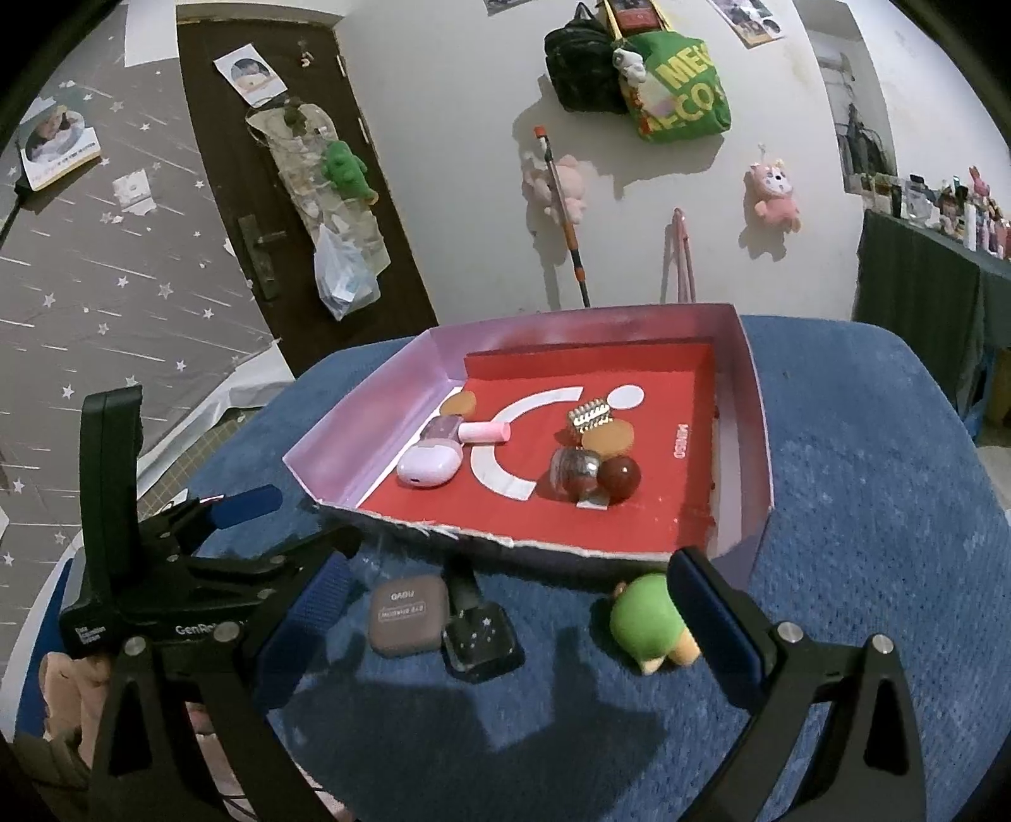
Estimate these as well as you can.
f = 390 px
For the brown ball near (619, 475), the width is 1.0 inches.
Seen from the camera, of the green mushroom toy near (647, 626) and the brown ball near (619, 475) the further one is the brown ball.
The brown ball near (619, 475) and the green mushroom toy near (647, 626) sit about 4.0 inches from each other.
